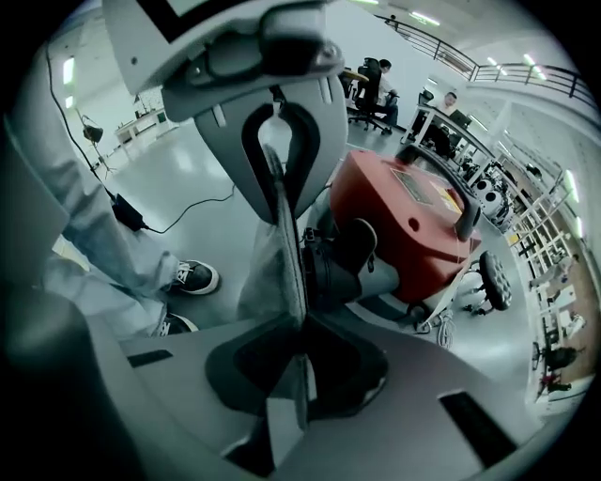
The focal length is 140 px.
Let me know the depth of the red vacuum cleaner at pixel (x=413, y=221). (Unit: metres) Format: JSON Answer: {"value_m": 0.101}
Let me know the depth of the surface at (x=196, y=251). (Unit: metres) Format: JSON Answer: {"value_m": 0.511}
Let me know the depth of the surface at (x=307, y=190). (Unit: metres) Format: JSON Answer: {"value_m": 0.105}
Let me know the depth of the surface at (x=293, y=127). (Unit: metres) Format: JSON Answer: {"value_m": 0.095}
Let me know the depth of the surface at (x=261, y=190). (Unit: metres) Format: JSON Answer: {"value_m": 0.099}
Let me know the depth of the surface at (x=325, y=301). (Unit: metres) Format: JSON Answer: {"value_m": 0.126}
